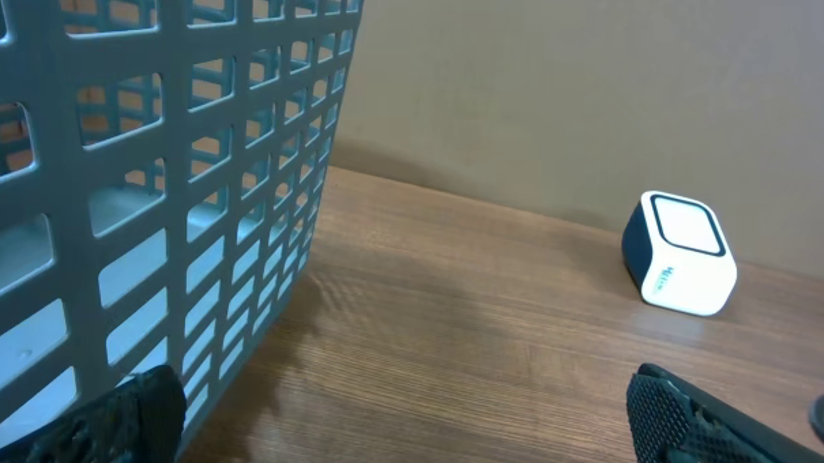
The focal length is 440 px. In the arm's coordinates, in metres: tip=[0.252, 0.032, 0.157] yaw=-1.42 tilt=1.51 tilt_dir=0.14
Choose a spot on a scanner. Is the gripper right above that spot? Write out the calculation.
Scanner: at (678, 252)
Where the gripper would land: below the picture
Offset right in the picture ≈ 0.300 m
Offset up in the picture ≈ 0.317 m
Picture right, in the arm's axes = (cos(yaw), sin(yaw)) = (cos(-1.42), sin(-1.42)) = (0.150, -0.989)
Picture up, in the arm's axes = (-sin(yaw), cos(yaw)) = (0.989, 0.150)
Move = offset right × picture right + offset up × picture up = 0.300 × (0.150, -0.989) + 0.317 × (0.989, 0.150) = (0.359, -0.249) m
Target = tip + move = (0.252, 0.032) + (0.359, -0.249) = (0.611, -0.217) m
Length of the move = √(0.359² + (-0.249)²) = 0.437 m
Lined up (within 0.02 m)? 0.437 ≥ 0.02, so no
